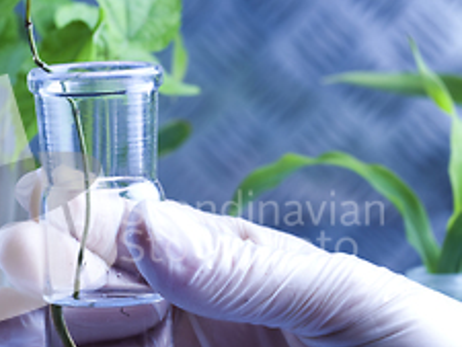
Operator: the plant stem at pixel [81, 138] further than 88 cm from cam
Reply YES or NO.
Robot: NO
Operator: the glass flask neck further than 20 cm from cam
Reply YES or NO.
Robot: YES
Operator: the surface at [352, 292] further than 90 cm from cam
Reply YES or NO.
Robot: NO
